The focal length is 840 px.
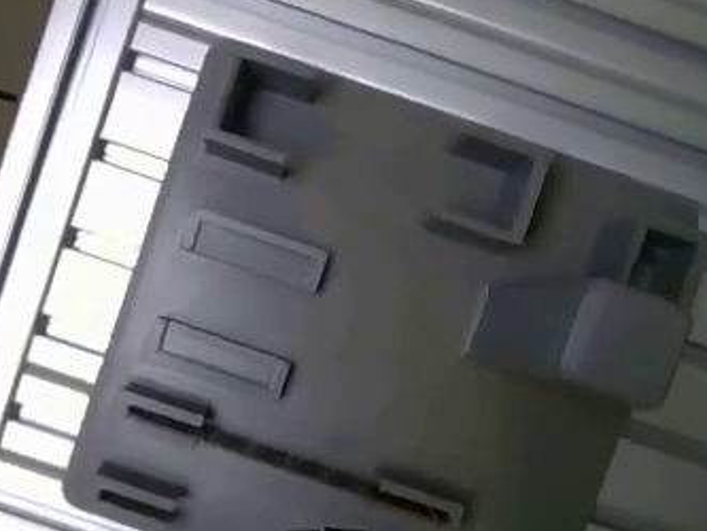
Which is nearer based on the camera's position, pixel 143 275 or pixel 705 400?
pixel 143 275

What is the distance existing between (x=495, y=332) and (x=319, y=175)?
0.097 metres

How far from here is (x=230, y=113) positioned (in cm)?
32.9

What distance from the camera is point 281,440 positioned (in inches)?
13.65

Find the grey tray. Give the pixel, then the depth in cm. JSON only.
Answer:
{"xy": [385, 332], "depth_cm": 35.3}

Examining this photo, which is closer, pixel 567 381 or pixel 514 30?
pixel 567 381

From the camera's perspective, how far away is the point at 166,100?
0.355 m

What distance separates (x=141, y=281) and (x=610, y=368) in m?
0.196

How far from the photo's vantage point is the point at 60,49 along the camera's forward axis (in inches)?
13.78

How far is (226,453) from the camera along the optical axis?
1.128ft

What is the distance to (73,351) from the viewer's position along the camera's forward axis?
348 mm

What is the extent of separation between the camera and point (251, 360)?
33.9cm

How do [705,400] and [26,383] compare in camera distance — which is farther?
[705,400]

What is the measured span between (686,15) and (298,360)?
0.216m

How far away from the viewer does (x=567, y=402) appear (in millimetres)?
362

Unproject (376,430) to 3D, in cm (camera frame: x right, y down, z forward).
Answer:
(0.9, 6.9, 35.1)

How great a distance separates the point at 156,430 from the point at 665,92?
25.6 cm

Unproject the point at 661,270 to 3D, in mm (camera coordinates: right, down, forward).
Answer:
(121, 3, 348)
